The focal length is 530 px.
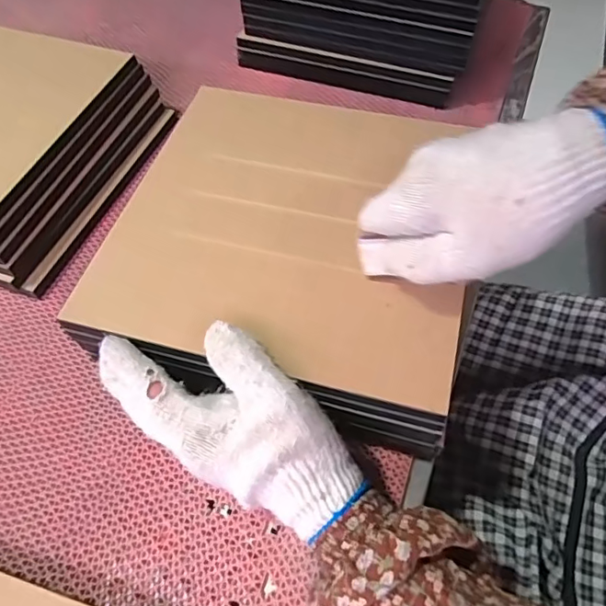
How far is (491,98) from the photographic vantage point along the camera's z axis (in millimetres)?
548

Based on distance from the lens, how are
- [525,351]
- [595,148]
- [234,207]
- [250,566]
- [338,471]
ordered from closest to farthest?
1. [595,148]
2. [338,471]
3. [250,566]
4. [234,207]
5. [525,351]

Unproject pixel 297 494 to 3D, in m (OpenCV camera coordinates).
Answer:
(-0.003, 0.106, 0.298)

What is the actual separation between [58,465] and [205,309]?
15.7 cm

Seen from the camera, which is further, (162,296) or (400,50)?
(400,50)

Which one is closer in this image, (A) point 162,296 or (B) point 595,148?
(B) point 595,148

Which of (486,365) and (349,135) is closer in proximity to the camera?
(349,135)

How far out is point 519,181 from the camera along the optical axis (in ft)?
0.841

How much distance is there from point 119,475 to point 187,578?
0.083 metres

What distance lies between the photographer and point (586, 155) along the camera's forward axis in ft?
0.815

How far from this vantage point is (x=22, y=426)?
0.389 meters

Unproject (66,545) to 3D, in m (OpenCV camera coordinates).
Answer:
(-0.151, 0.155, 0.345)

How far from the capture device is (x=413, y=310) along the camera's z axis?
1.083 ft

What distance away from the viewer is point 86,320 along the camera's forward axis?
1.089ft

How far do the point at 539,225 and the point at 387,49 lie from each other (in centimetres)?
33.9

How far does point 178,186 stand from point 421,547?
0.284m

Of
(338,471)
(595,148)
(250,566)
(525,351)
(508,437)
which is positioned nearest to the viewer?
(595,148)

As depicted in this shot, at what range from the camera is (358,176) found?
390 millimetres

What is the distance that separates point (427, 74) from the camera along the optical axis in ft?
1.716

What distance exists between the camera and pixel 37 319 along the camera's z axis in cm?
43.1

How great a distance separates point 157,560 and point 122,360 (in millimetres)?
130

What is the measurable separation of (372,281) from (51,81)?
0.371 meters

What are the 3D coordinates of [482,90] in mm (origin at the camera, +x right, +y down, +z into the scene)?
(190, -225, 547)
